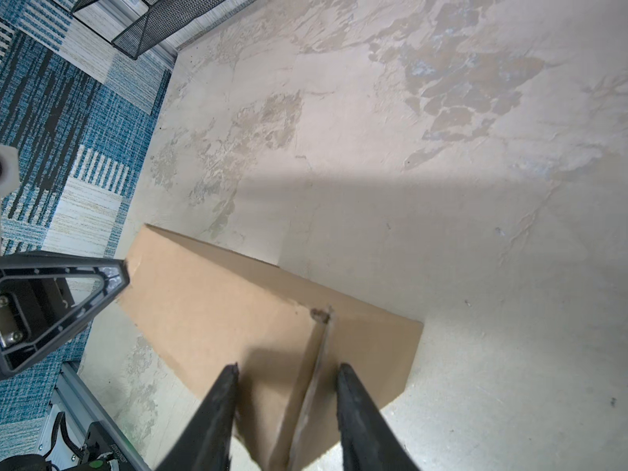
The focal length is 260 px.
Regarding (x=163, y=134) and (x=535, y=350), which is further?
(x=163, y=134)

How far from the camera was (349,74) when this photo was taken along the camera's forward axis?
31.2 cm

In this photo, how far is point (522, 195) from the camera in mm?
203

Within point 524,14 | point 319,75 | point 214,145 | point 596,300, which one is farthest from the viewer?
point 214,145

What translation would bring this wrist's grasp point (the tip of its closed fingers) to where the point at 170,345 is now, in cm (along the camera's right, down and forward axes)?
(-5.9, 0.1, 2.8)

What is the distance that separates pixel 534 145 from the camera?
0.208 meters

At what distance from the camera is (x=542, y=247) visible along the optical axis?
0.627 ft

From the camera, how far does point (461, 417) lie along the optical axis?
0.618 feet

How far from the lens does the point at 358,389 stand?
0.082 m

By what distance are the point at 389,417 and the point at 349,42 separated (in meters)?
0.367

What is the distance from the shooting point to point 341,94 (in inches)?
12.28

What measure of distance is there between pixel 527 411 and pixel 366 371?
122 millimetres

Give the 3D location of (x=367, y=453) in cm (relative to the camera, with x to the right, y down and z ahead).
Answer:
(1.2, 4.8, 6.5)

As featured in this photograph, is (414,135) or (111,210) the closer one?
(414,135)

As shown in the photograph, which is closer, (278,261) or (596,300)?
(596,300)

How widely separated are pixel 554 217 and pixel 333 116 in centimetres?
21.5

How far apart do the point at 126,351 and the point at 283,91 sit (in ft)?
1.490

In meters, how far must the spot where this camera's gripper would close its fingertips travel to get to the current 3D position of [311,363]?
0.017

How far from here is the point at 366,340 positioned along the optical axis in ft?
0.387

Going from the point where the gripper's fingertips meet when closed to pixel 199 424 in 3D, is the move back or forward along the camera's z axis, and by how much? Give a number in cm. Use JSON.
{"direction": "back", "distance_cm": 2.9}

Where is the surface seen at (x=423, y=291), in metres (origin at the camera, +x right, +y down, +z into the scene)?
(0.084, 0.041, 0.219)

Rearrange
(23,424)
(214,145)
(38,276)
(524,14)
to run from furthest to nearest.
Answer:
1. (23,424)
2. (214,145)
3. (524,14)
4. (38,276)

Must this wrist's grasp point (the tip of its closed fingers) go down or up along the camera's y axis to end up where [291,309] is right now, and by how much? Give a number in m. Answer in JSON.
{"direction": "up", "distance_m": 0.025}

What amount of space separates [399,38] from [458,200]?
184mm

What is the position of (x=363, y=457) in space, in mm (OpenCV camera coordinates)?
(12, 51, 67)

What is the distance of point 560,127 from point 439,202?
8.6 cm

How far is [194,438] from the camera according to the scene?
61mm
